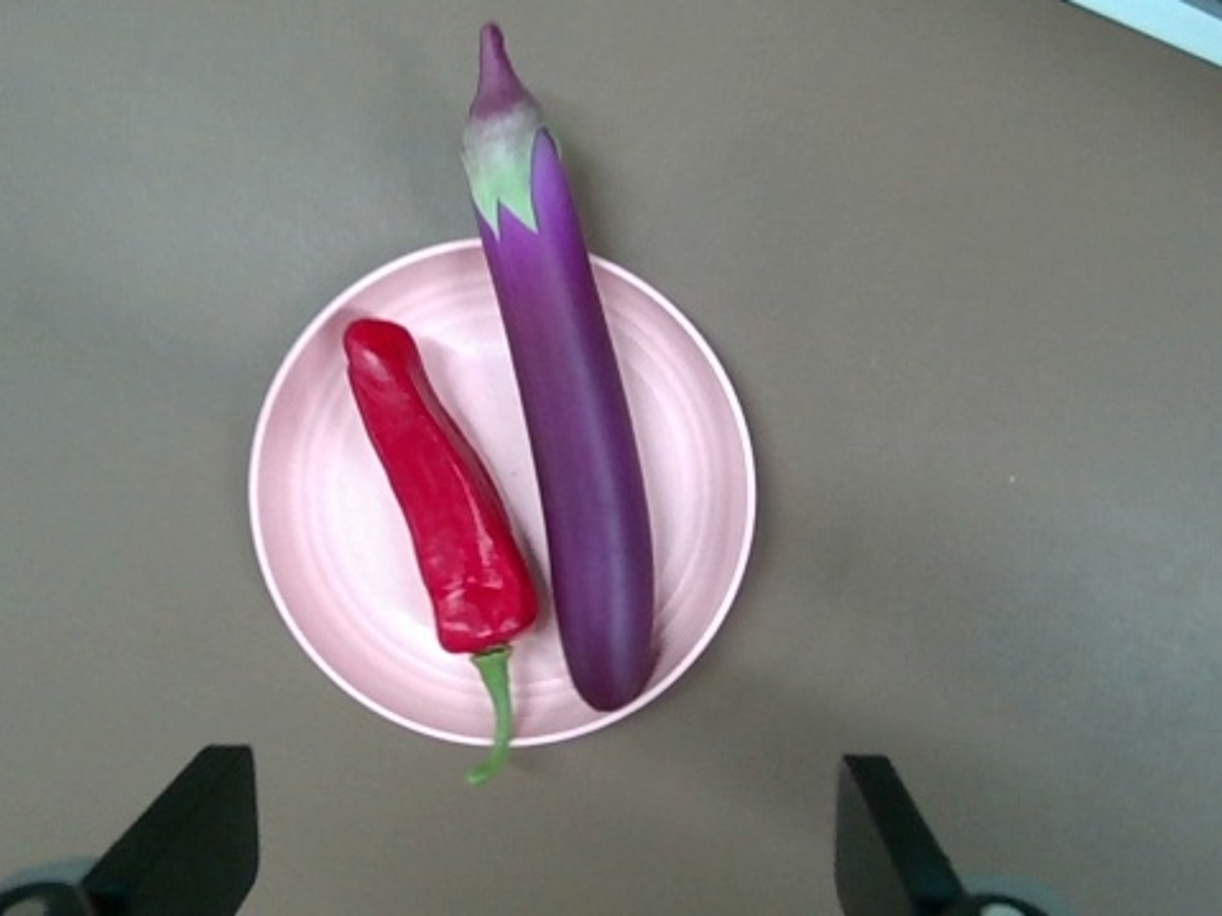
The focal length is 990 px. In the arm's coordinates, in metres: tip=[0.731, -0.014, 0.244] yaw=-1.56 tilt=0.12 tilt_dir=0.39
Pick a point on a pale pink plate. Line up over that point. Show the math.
Pale pink plate: at (335, 554)
Where the gripper would land: (608, 619)
Error right in the picture ≈ -0.115 m
Error up in the picture ≈ 0.021 m
Picture right, in the arm's axes = (cos(yaw), sin(yaw)) = (cos(-1.56), sin(-1.56)) = (0.011, -1.000)
Picture up, in the arm's axes = (-sin(yaw), cos(yaw)) = (1.000, 0.011)
Move = error right × picture right + error up × picture up = -0.115 × (0.011, -1.000) + 0.021 × (1.000, 0.011) = (0.020, 0.115) m
New position = tip + move = (0.731, -0.014) + (0.020, 0.115) = (0.751, 0.101) m
Distance to move = √(0.020² + 0.115²) = 0.117 m
Lined up already (within 0.02 m)? 0.117 ≥ 0.02, so no
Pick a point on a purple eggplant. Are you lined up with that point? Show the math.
Purple eggplant: at (580, 455)
Where the gripper would land: (608, 619)
Error right in the picture ≈ -0.009 m
Error up in the picture ≈ 0.060 m
Picture right, in the arm's axes = (cos(yaw), sin(yaw)) = (cos(-1.56), sin(-1.56)) = (0.011, -1.000)
Picture up, in the arm's axes = (-sin(yaw), cos(yaw)) = (1.000, 0.011)
Move = error right × picture right + error up × picture up = -0.009 × (0.011, -1.000) + 0.060 × (1.000, 0.011) = (0.060, 0.010) m
New position = tip + move = (0.731, -0.014) + (0.060, 0.010) = (0.791, -0.004) m
Distance to move = √(0.060² + 0.010²) = 0.061 m
Lined up (within 0.02 m)? 0.061 ≥ 0.02, so no
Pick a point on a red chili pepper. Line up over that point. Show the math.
Red chili pepper: at (437, 506)
Where the gripper would land: (608, 619)
Error right in the picture ≈ -0.064 m
Error up in the picture ≈ 0.043 m
Picture right, in the arm's axes = (cos(yaw), sin(yaw)) = (cos(-1.56), sin(-1.56)) = (0.011, -1.000)
Picture up, in the arm's axes = (-sin(yaw), cos(yaw)) = (1.000, 0.011)
Move = error right × picture right + error up × picture up = -0.064 × (0.011, -1.000) + 0.043 × (1.000, 0.011) = (0.042, 0.064) m
New position = tip + move = (0.731, -0.014) + (0.042, 0.064) = (0.773, 0.050) m
Distance to move = √(0.042² + 0.064²) = 0.077 m
Lined up already (within 0.02 m)? 0.077 ≥ 0.02, so no
